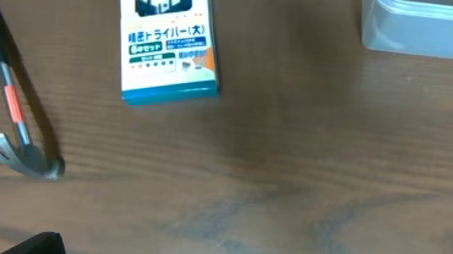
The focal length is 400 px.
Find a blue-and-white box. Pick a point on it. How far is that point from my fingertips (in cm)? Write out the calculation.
Where the fingertips would meet: pixel (280, 250), depth ≈ 9.5 cm
Blue-and-white box: pixel (168, 50), depth ≈ 32.6 cm
Forward = object depth − fingertip depth = 32.6 − 9.5 = 23.1 cm
Right of the fingertips ≈ -9.4 cm
Down from the fingertips ≈ -8.3 cm
Distance = √(forward² + right² + down²) = √(23.1² + (-9.4)² + (-8.3)²) = 26.3 cm
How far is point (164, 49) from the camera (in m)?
0.326
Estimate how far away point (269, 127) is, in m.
0.333
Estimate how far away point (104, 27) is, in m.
0.355
